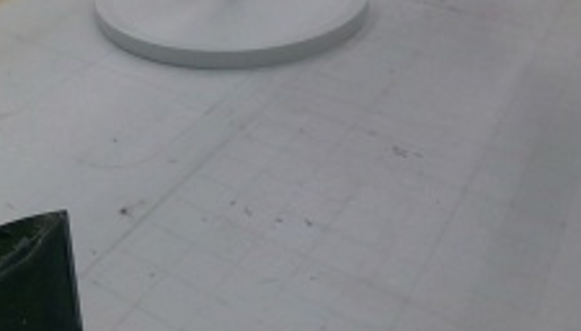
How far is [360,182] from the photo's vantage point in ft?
0.957

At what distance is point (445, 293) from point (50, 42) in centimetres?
32.3

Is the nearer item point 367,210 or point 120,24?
point 367,210

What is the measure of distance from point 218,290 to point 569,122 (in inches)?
9.29

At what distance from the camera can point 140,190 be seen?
28.3cm

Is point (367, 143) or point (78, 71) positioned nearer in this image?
point (367, 143)

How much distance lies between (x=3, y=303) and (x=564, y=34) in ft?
1.458

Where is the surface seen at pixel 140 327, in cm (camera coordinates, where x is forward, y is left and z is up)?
(21.8, 5.9, -6.4)

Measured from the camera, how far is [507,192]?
288mm

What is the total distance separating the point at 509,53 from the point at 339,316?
0.265m

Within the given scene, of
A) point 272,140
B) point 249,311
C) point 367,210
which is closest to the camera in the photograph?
point 249,311

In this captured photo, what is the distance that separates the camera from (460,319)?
22.5 centimetres

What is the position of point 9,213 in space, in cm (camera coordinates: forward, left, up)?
(26.7, 13.5, -2.3)

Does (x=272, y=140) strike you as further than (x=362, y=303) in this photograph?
Yes

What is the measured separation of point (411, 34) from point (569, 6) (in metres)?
0.148

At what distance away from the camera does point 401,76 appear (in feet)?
1.233

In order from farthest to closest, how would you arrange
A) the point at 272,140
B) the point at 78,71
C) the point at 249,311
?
the point at 78,71 → the point at 272,140 → the point at 249,311

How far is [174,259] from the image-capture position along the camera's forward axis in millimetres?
247

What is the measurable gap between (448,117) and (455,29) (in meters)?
0.120

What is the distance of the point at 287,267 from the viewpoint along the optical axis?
0.805 ft

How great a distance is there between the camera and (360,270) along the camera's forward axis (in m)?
0.244

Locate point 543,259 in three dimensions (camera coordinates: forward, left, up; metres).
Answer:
(0.251, -0.115, -0.043)

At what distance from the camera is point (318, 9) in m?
0.420
